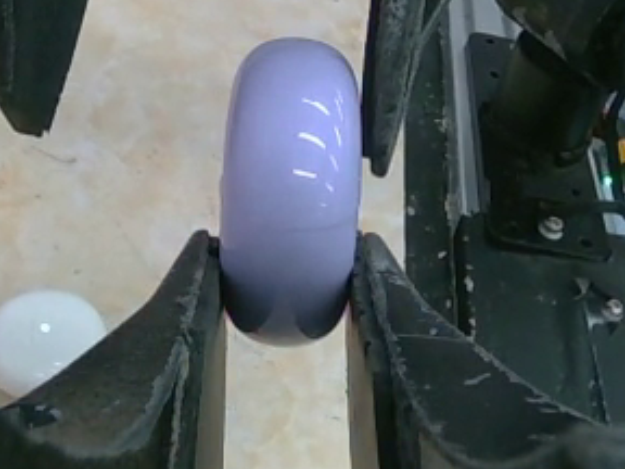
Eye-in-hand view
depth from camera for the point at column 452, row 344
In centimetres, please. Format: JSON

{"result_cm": 9.8}

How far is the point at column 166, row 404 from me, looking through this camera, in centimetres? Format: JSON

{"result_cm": 8.0}

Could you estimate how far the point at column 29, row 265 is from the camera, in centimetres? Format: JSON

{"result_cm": 38.6}

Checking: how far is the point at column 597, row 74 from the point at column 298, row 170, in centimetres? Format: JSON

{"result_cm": 36.1}

